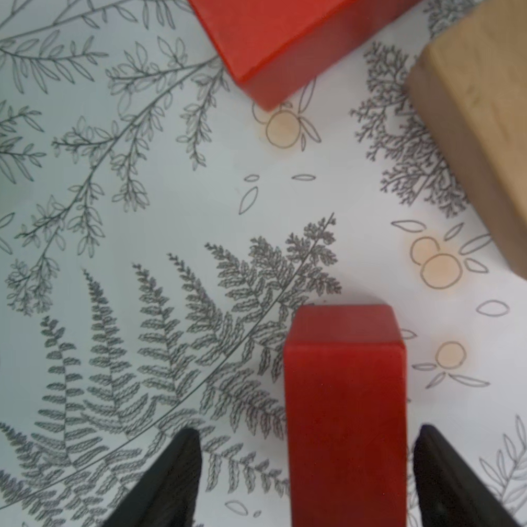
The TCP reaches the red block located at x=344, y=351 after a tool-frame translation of 9mm right, 32mm up and 2mm back.
